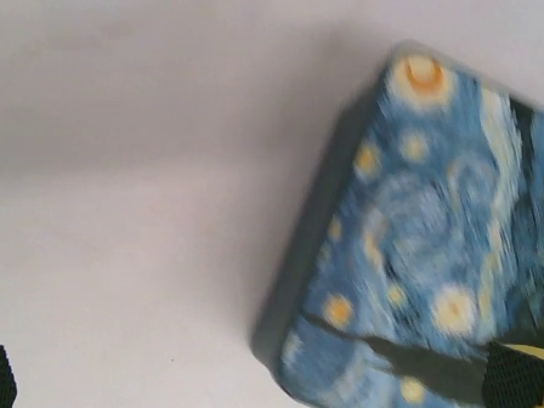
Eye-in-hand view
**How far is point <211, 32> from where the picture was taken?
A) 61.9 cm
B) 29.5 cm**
B) 29.5 cm

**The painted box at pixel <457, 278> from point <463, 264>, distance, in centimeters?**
0.8 cm

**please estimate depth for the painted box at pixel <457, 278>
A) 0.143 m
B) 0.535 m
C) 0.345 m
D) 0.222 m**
D) 0.222 m

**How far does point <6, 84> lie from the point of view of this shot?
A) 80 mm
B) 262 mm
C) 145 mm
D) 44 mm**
B) 262 mm

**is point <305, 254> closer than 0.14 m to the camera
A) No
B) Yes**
A) No

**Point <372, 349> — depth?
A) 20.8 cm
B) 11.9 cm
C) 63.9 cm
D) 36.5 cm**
A) 20.8 cm

